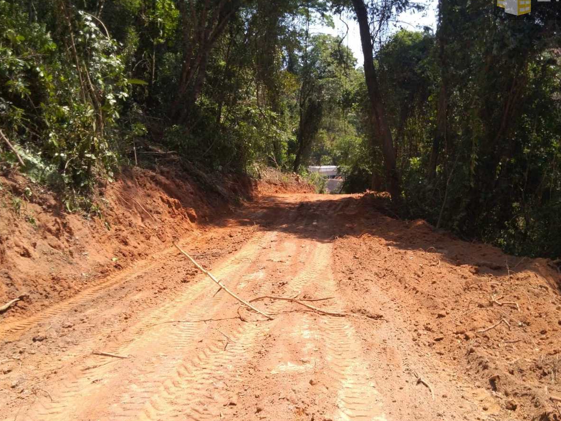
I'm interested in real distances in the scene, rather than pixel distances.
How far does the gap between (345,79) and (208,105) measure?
6.79 metres

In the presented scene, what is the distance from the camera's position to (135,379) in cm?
408

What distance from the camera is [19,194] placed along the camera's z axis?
6864 mm

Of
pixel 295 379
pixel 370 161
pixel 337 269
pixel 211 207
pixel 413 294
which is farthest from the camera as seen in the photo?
pixel 370 161

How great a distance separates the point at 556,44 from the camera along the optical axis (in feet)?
27.4

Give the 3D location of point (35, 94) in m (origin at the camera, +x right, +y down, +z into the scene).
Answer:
(-3.82, -1.82, 7.80)

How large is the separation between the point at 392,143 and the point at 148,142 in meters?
6.20

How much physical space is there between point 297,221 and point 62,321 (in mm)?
6990

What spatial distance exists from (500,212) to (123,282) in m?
7.53

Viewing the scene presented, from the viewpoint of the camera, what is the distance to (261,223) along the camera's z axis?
11542 millimetres

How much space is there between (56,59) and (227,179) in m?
7.11

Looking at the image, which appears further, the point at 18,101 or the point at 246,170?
the point at 246,170

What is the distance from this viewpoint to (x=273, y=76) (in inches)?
605

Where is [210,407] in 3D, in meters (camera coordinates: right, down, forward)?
(-0.52, 1.47, 3.67)

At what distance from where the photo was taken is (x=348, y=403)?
3.71 meters

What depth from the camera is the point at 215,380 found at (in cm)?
405

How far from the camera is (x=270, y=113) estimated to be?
1664 centimetres

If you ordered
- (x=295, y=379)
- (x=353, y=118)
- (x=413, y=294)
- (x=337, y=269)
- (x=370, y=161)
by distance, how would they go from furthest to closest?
1. (x=353, y=118)
2. (x=370, y=161)
3. (x=337, y=269)
4. (x=413, y=294)
5. (x=295, y=379)

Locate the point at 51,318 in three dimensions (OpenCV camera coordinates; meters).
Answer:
(-2.61, 1.23, 5.69)

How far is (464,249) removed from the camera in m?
8.06

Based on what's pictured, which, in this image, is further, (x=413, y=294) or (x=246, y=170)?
(x=246, y=170)

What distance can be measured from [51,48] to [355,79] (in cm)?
1289

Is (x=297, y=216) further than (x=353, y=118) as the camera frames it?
No
